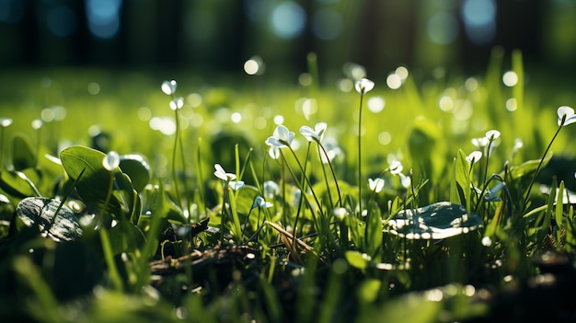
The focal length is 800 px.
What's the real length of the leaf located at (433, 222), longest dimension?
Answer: 4.5 centimetres
